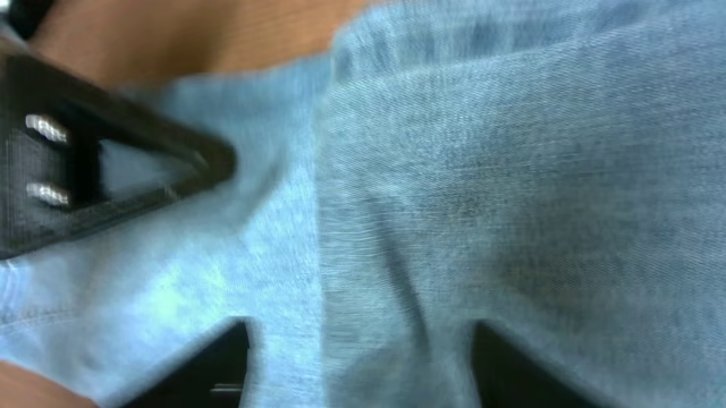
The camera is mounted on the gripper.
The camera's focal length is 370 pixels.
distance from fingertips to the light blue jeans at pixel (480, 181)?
89 mm.
